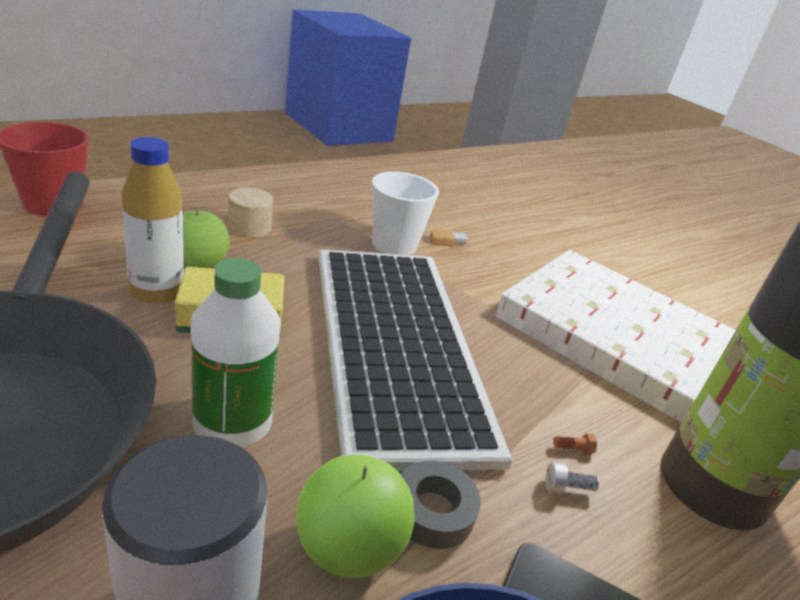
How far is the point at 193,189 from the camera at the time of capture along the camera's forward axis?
79.0cm

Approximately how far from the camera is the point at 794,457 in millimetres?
436

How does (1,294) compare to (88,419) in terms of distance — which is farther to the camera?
(1,294)

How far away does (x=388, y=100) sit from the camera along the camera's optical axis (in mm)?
2732

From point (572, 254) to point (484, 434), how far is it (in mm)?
340

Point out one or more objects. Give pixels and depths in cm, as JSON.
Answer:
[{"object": "bolt", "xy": [565, 479], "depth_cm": 46.6}]

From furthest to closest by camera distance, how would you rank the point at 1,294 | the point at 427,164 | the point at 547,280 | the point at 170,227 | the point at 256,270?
the point at 427,164 > the point at 547,280 > the point at 170,227 > the point at 1,294 > the point at 256,270

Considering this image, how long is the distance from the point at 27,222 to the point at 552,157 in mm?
839

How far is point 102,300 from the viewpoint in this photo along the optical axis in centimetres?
57.5

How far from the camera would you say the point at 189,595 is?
0.283 metres

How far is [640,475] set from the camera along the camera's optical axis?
0.511 m

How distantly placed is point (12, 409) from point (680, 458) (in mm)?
502

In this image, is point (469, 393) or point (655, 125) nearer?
point (469, 393)

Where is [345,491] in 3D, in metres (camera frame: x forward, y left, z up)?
(0.365, 0.032, -0.111)

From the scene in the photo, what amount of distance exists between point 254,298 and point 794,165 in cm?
139.4

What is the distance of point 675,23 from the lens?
441.2cm

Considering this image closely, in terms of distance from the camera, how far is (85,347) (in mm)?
494

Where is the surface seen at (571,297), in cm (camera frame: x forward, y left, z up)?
(67.1, -18.3, 0.3)
